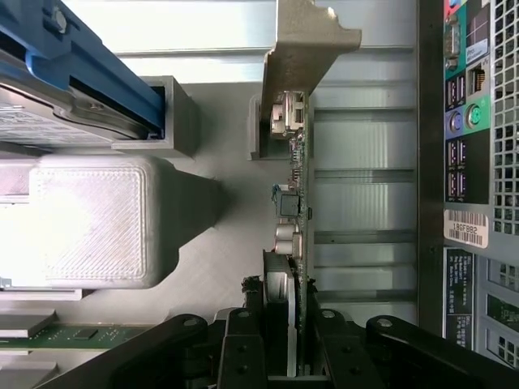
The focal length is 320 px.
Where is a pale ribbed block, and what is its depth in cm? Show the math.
Pixel: (90, 220)
Opposite edges: (128, 156), (128, 288)
Apparent span = 288 − 156 = 132 px
True span ≈ 2.7 cm
Depth = focal length × true span / apparent span = 320 × 2.7 / 132 = 6.5 cm
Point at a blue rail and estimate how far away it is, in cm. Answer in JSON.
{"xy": [90, 73], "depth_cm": 9.9}
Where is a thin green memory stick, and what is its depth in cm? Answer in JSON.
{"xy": [82, 334], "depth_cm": 19.4}
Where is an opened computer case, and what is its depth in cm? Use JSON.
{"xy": [470, 162], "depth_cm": 16.7}
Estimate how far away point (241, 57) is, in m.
0.208
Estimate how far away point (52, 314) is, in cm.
20.5
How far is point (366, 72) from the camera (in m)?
0.205
